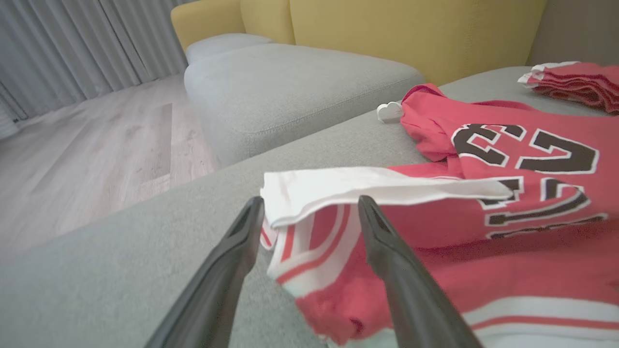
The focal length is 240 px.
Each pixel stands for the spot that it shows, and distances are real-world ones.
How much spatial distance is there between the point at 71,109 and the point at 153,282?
3.446 m

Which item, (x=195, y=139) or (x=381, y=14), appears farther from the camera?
(x=195, y=139)

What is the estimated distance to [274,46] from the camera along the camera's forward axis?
1117mm

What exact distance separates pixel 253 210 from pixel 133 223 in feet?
0.750

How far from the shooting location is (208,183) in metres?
0.289

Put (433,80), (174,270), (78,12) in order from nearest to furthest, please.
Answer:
1. (174,270)
2. (433,80)
3. (78,12)

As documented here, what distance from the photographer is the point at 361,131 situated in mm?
321

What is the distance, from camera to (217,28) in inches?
87.32

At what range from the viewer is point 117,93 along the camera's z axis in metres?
2.643

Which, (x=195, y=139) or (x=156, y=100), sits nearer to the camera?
(x=195, y=139)

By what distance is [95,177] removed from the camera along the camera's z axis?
3.689ft

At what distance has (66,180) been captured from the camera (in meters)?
1.149

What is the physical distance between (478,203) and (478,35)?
0.653 metres

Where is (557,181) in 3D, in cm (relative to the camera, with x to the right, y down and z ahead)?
(13.2, -0.1, 11.9)

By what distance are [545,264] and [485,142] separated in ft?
0.294

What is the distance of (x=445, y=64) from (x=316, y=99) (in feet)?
1.246

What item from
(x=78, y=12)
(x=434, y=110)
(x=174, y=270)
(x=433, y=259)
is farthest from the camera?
(x=78, y=12)

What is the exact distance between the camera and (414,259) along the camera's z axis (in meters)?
0.073

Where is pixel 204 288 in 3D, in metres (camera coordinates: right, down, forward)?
(-0.029, 0.029, 0.064)

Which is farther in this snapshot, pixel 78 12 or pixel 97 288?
pixel 78 12

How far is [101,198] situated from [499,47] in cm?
147.2

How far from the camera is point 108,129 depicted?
1.659 metres

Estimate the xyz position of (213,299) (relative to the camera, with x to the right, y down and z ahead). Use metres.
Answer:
(-0.026, 0.031, 0.063)
